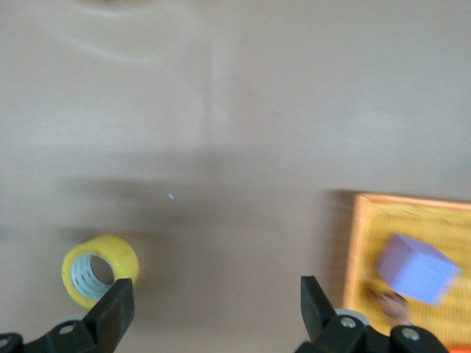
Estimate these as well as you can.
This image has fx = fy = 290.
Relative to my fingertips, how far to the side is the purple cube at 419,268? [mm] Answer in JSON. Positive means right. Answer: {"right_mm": 245}
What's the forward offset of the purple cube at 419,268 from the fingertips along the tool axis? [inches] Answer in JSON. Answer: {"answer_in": 7.3}
